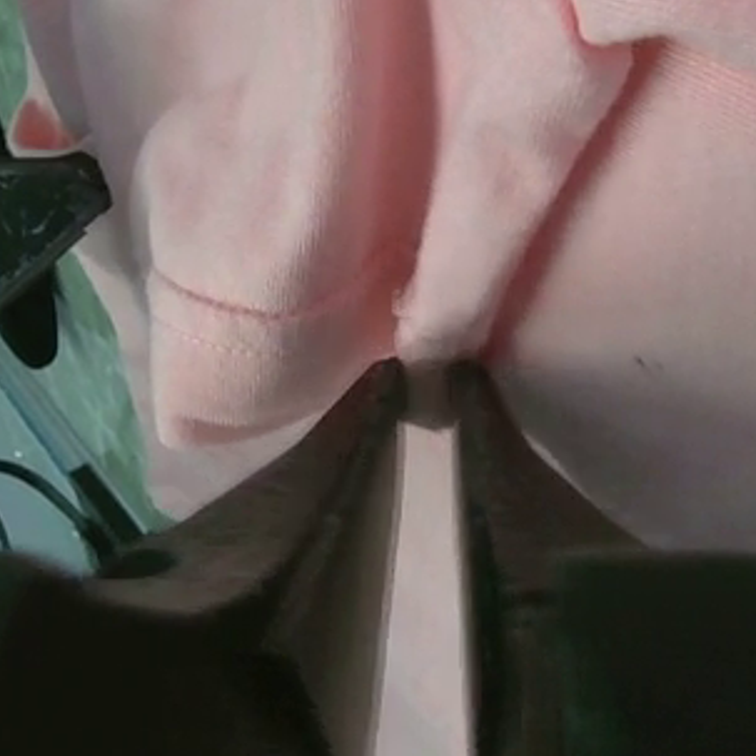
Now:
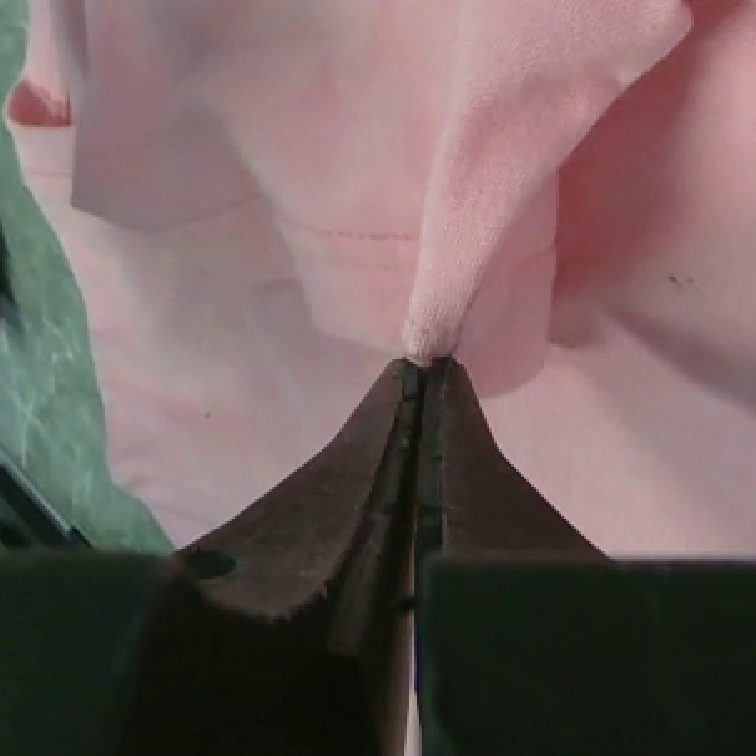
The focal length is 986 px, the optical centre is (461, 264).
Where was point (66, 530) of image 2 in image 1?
[142, 527]
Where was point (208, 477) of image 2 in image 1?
hidden
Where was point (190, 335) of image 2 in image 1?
hidden
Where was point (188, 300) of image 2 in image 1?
hidden
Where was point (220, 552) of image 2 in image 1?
on the gripper
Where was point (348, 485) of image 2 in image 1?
on the gripper
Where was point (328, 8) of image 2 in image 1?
[250, 28]
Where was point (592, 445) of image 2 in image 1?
hidden
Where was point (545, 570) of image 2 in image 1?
on the gripper
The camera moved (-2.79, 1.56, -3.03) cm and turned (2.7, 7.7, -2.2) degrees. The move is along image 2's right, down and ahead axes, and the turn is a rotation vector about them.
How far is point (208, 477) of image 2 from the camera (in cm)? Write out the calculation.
In image 1: hidden, so can't triangulate
Depth by eye ≈ 31.0 cm
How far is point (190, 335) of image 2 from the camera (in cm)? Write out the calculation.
In image 1: hidden, so can't triangulate
Depth by eye ≈ 28.4 cm
